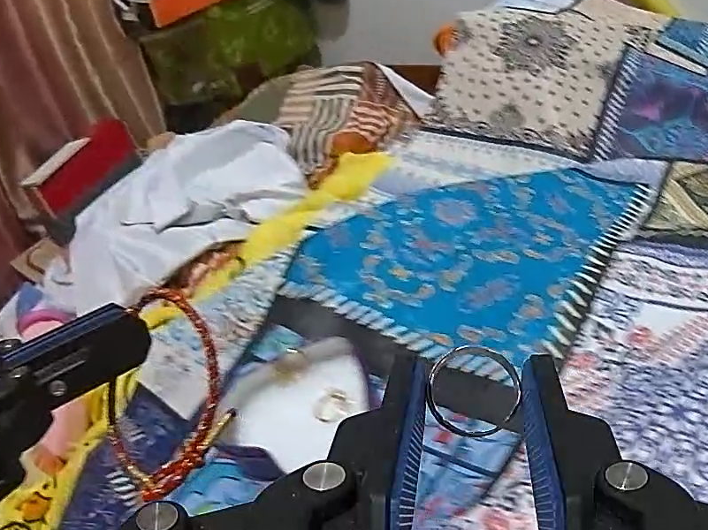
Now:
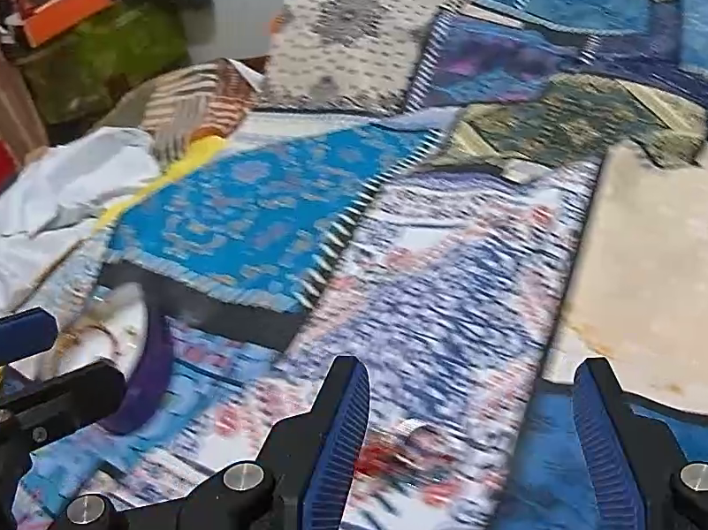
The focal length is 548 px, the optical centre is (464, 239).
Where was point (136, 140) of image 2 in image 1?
[271, 136]
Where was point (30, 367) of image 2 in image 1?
[176, 397]
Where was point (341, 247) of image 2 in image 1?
[579, 320]
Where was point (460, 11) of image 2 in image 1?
[645, 50]
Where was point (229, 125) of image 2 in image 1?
[375, 133]
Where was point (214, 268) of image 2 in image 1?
[425, 323]
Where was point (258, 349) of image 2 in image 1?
[491, 428]
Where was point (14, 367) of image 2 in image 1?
[152, 390]
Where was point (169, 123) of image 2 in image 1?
[307, 122]
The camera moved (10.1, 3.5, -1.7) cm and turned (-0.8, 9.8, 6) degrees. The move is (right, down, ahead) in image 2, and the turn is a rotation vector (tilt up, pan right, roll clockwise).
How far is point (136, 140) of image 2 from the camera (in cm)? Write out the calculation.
Match in image 1: (271, 136)
Lens distortion: too large to triangulate
Depth by eye ≈ 95.0 cm
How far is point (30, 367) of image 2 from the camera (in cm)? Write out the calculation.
Match in image 1: (176, 397)
Lens distortion: too large to triangulate
Depth by eye ≈ 35.1 cm
